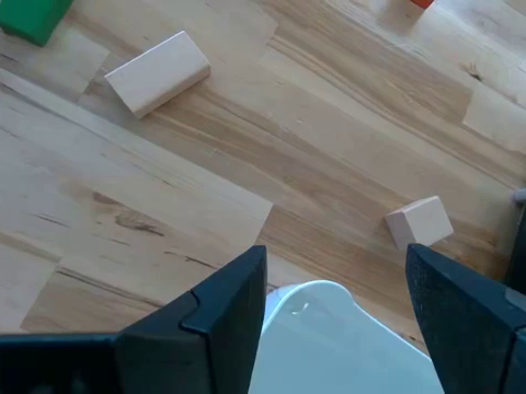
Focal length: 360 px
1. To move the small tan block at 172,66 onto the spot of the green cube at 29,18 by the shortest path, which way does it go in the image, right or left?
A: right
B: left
B: left
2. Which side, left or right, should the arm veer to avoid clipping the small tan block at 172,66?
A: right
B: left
A: right
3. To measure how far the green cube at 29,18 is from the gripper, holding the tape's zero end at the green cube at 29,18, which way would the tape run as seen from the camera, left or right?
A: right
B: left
A: right
